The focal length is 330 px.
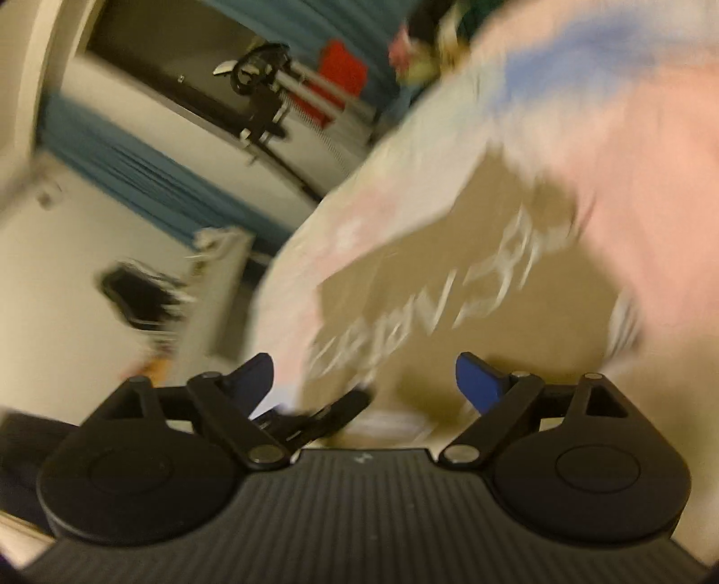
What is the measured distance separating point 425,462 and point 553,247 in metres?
0.203

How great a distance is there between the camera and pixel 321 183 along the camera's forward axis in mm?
1799

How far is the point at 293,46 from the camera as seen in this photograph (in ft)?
3.921

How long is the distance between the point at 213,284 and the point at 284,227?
25.42 inches

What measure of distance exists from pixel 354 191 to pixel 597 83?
0.430 meters

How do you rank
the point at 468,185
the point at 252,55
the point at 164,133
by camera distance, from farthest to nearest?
the point at 164,133 → the point at 252,55 → the point at 468,185

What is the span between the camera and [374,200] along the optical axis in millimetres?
504

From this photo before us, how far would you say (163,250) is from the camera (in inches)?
71.04

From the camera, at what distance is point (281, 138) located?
1595 millimetres

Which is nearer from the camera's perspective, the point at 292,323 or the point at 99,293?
the point at 292,323

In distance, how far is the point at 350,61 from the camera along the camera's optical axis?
0.994 meters

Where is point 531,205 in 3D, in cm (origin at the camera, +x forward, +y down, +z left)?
(23.9, -5.9, -13.4)

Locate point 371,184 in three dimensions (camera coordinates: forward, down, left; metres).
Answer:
(0.543, -0.159, -0.011)

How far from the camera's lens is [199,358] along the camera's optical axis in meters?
1.241

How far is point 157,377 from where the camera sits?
1075 mm

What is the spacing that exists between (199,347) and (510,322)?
1.355m

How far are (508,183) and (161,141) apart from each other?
1.980m

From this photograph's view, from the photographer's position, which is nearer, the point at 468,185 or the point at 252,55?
the point at 468,185

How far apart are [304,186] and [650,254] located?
118.7 centimetres

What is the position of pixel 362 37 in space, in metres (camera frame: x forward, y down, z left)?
(1.196, -1.073, 0.009)

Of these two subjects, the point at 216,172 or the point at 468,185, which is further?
the point at 216,172

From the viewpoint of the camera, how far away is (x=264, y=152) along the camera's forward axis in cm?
112.7

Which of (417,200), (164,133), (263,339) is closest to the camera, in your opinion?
(417,200)
